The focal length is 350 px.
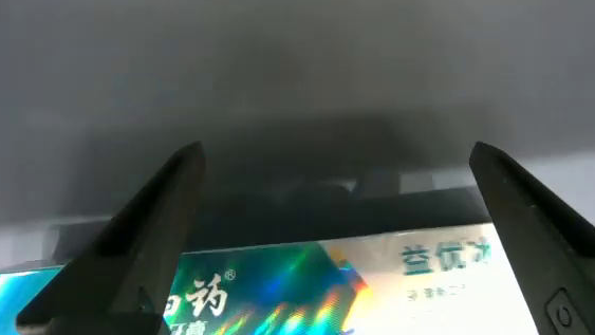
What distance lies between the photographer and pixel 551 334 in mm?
83

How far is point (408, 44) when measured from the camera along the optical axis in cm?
20.1

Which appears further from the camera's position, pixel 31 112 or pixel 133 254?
pixel 31 112

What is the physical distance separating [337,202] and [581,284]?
4.61 inches

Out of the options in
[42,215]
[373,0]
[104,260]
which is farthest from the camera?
[373,0]

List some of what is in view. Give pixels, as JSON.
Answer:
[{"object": "toothpaste box", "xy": [293, 294]}]

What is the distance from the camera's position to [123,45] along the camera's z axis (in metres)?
0.193

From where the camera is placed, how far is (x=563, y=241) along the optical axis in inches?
3.10

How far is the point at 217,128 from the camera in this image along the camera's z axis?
18.4cm

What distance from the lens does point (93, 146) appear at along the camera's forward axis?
0.590 feet

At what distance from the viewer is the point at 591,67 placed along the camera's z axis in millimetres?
203

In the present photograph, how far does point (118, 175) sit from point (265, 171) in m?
0.073

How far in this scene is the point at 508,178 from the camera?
0.328ft

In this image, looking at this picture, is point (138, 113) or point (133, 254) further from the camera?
point (138, 113)

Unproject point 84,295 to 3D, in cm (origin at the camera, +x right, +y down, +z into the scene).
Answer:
(-4.2, 2.5, 7.1)

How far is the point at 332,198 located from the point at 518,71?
5.35 inches

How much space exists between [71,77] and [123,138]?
0.045m

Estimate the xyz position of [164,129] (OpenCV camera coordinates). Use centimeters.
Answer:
(-6.9, -1.9, 18.3)
